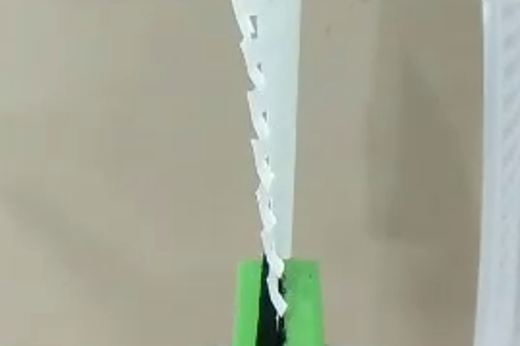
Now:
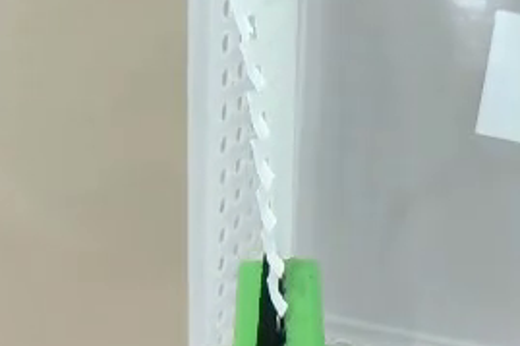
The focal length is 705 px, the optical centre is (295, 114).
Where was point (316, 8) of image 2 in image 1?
out of view
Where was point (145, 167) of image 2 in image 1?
[387, 210]
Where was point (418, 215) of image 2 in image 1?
out of view
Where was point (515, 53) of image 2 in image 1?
out of view
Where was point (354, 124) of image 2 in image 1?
out of view
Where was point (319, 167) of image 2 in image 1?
out of view
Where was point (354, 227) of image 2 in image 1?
out of view
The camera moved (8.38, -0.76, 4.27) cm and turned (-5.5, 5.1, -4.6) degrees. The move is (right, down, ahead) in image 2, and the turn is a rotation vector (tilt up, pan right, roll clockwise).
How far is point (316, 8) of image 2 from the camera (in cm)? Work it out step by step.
In image 1: out of view, so can't triangulate
Estimated depth: about 27.7 cm
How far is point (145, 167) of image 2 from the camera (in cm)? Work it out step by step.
In image 1: (387, 210)
Lens distortion: small
Without the rotation = (387, 210) rotated by (5.5, -5.1, 4.6) degrees = (318, 146)
Parallax in x = 318 - 145 = 173 px
Pixels from centre = 318 - 295 = 23 px
Depth = (focal length * move right - pixels from centre * move ahead) / parallax = (705 * 8.38 - 23 * 4.27) / 173 = (5907.9 - 98.21) / 173 = 5809.69 / 173 = 33.6 cm
